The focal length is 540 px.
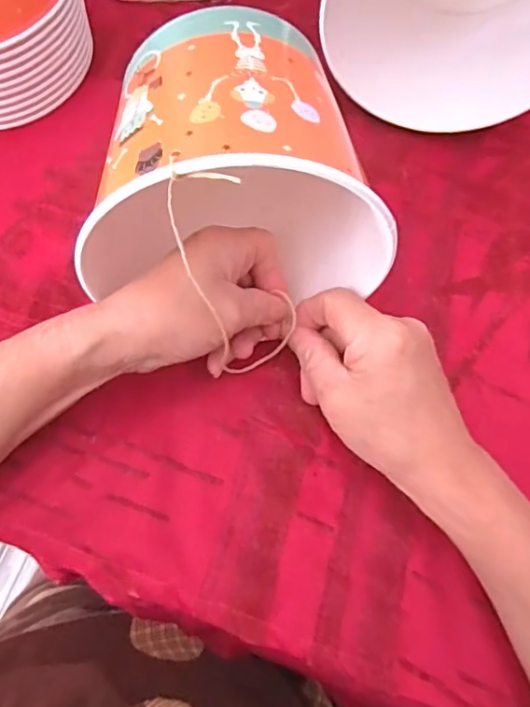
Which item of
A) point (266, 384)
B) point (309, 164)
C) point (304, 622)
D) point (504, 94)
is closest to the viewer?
point (309, 164)

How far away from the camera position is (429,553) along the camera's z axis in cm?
33.9

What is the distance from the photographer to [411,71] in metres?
0.419

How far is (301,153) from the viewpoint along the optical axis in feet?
0.771

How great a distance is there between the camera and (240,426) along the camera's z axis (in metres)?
0.343

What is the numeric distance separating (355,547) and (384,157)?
270mm

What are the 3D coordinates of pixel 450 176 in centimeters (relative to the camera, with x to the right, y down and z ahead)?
(13.3, -13.4, 42.0)

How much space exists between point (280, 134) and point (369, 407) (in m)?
0.145

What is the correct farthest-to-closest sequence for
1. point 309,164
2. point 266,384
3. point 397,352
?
point 266,384, point 397,352, point 309,164

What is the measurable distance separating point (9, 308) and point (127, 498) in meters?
0.148

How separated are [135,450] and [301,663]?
5.67 inches

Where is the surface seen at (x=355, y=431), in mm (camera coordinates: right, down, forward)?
(45, 40, 305)

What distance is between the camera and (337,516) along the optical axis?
13.22 inches

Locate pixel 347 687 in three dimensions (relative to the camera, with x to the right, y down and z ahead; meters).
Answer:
(0.040, 0.175, 0.314)

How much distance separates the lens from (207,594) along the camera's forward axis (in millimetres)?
311

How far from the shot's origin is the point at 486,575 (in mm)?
300

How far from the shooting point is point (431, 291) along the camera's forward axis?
0.387 meters

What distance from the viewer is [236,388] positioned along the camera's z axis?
0.349m

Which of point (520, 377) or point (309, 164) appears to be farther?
point (520, 377)

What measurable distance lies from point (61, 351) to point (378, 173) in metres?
0.266

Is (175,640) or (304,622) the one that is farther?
(175,640)

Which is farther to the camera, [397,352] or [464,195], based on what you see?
[464,195]

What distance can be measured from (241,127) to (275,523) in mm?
219
